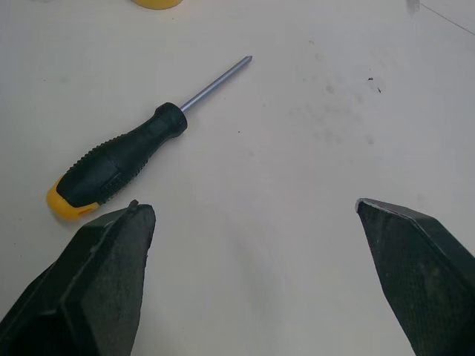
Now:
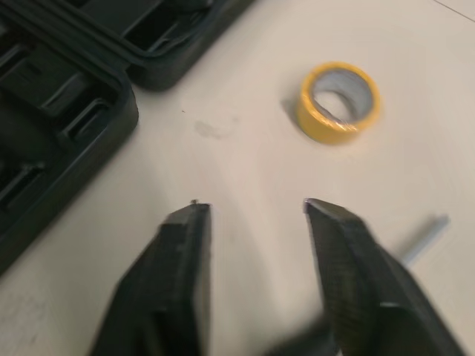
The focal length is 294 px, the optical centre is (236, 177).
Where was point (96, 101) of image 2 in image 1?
out of view
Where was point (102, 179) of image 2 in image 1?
out of view
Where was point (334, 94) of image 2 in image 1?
out of view
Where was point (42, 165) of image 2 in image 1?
out of view
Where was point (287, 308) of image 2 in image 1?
[118, 123]
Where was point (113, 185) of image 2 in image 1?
out of view
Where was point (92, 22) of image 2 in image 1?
out of view
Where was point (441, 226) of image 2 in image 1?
[248, 63]
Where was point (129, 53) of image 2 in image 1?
out of view
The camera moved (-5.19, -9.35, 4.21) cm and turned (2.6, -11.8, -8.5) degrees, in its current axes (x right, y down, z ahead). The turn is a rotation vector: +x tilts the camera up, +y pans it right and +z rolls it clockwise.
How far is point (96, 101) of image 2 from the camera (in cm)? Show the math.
In image 1: out of view, so can't triangulate
Depth by eye ≈ 15.7 cm
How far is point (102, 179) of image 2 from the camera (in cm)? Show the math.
In image 1: out of view, so can't triangulate
Depth by eye ≈ 15.8 cm
